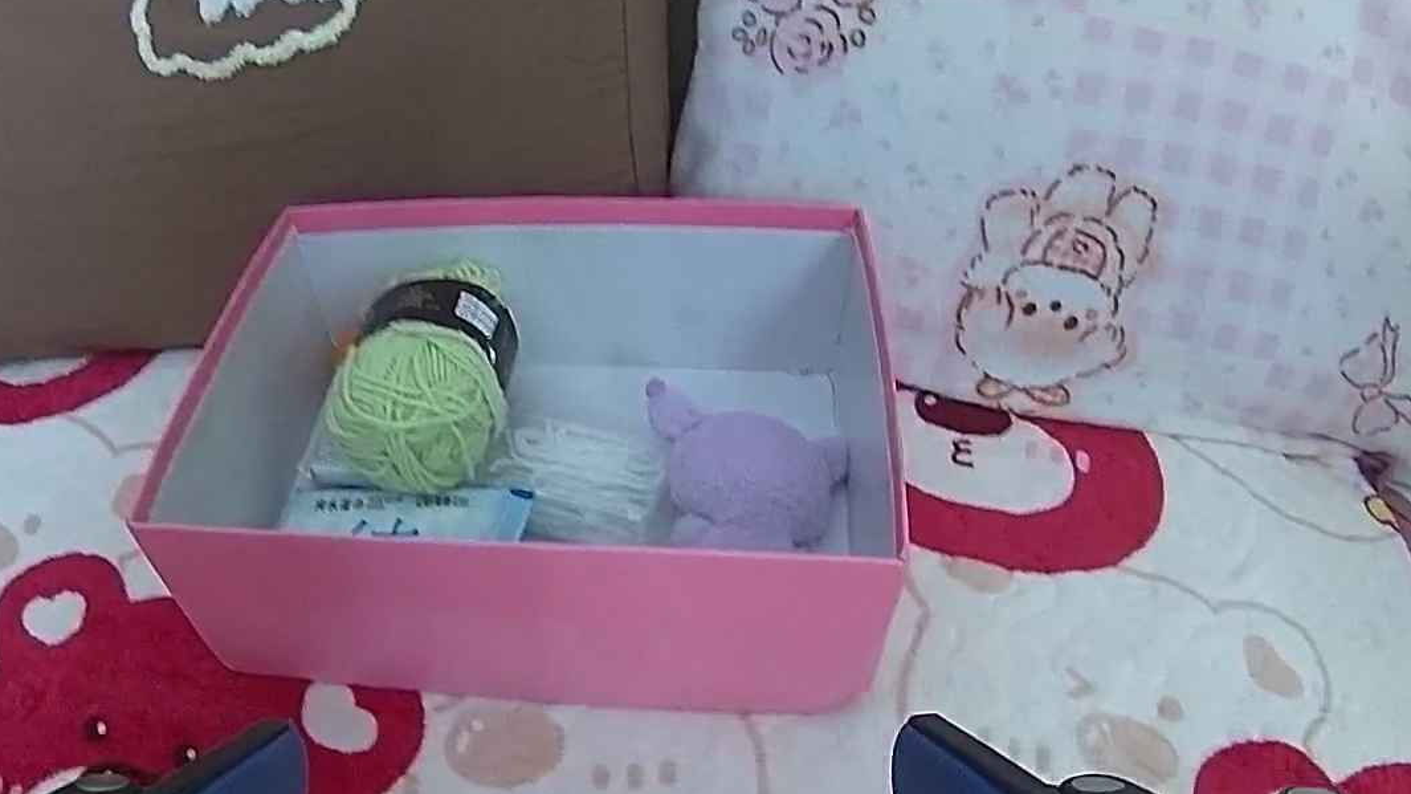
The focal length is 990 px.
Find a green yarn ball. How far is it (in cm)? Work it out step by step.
Location: (416, 412)
Opposite edges: (338, 365), (504, 387)
Size in pixels = √((504 − 338)² + (387 − 365)²) = 167 px
Physical size ≈ 7.3 cm
Distance from the camera = focal length × physical size / size in pixels = 990 × 7.3 / 167 = 43.3 cm
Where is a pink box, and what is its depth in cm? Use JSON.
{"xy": [527, 617], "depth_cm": 35.8}
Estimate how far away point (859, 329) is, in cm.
43.6
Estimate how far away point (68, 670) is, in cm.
42.2
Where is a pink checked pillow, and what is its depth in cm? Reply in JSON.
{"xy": [1137, 53], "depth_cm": 37.1}
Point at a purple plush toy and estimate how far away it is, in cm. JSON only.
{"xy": [753, 477], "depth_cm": 42.4}
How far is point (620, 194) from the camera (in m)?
0.48
